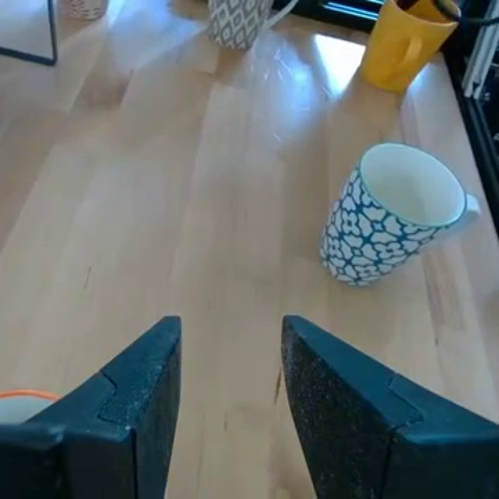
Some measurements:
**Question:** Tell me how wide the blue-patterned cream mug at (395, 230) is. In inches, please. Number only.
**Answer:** 3.2

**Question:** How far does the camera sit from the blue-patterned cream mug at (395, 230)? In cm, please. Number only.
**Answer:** 32.5

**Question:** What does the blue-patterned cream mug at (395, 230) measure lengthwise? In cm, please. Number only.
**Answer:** 11.7

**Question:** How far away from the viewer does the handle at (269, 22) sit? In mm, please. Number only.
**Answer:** 583

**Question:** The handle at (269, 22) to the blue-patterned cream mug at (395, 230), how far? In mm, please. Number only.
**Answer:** 388

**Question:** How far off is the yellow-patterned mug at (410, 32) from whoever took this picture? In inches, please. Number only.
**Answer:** 20.2

